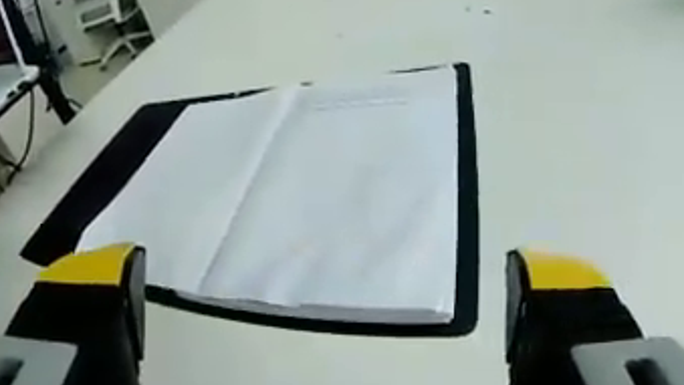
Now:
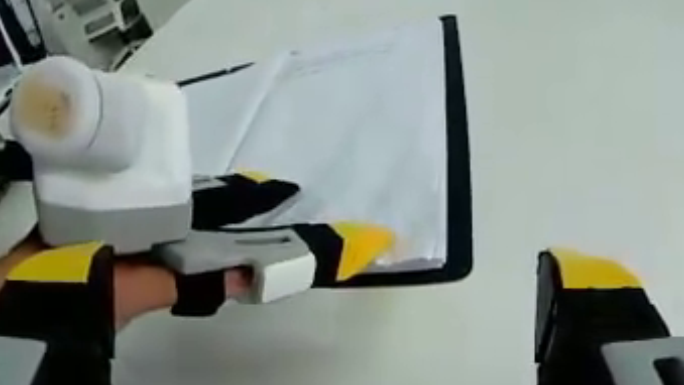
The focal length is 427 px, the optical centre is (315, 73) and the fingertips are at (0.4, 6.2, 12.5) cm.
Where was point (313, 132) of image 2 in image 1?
[326, 174]
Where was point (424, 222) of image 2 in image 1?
[434, 276]
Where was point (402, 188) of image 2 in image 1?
[414, 241]
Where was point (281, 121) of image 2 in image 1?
[294, 159]
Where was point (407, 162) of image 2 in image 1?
[418, 215]
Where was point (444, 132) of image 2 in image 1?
[455, 187]
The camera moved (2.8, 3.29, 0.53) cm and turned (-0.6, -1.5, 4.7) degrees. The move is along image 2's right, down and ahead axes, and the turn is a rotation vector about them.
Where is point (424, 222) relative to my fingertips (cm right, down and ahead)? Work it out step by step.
Same point in image 1: (434, 276)
Lens distortion: too large to triangulate
Depth by eye ≈ 23.2 cm
Right of the camera ≈ 6.3 cm
Down from the camera ≈ 8.7 cm
Offset = (right, down, depth) - fingertips = (6.3, 8.7, 23.2) - (0.4, 6.2, 12.5) = (5.9, 2.5, 10.7) cm
If I closed now, would that point be between the fingertips? no
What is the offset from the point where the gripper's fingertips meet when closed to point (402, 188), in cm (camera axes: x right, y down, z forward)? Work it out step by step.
Same point in image 1: (414, 241)
Lens distortion: too large to triangulate
Depth by eye ≈ 26.3 cm
Right of the camera ≈ 5.6 cm
Down from the camera ≈ 7.4 cm
Offset = (right, down, depth) - fingertips = (5.6, 7.4, 26.3) - (0.4, 6.2, 12.5) = (5.2, 1.2, 13.8) cm
If I closed now, would that point be between the fingertips? no
